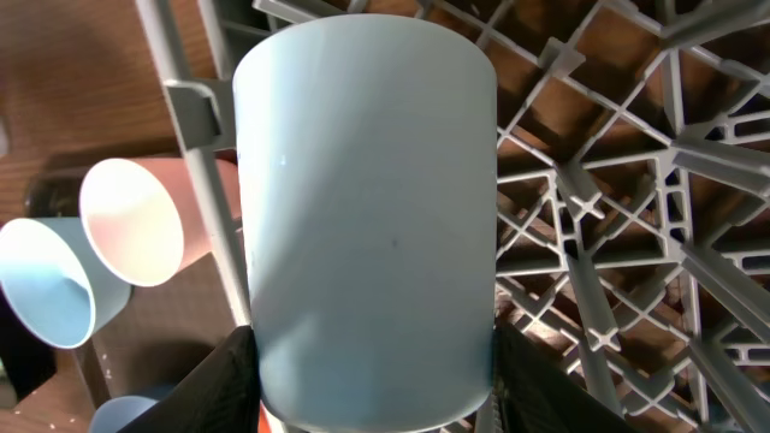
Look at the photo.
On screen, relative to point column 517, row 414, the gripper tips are higher.
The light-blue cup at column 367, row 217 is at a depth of 0.07 metres.
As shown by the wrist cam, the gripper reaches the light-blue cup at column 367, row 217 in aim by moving up.
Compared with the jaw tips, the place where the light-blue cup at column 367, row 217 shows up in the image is higher.
